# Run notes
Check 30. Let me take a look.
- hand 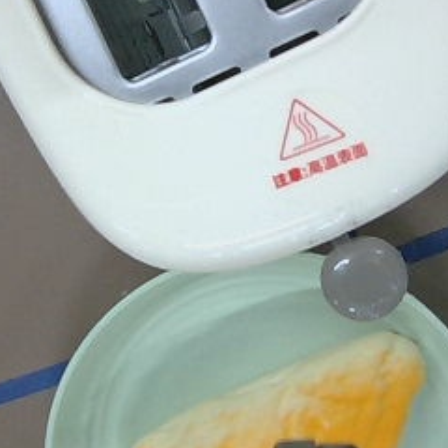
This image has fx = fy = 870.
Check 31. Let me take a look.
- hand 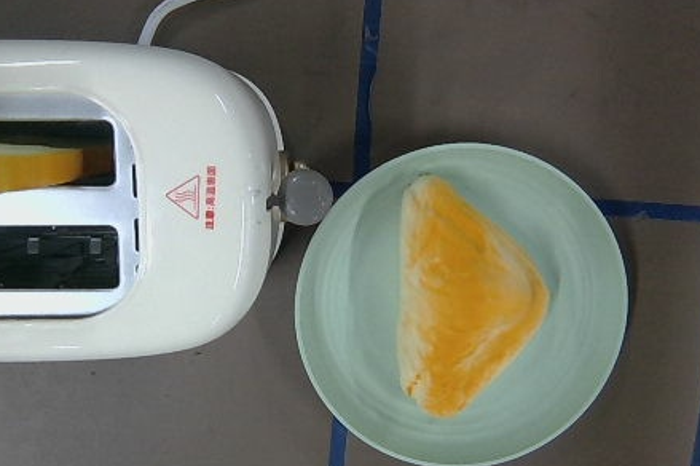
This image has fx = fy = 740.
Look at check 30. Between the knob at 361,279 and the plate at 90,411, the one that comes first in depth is the knob.
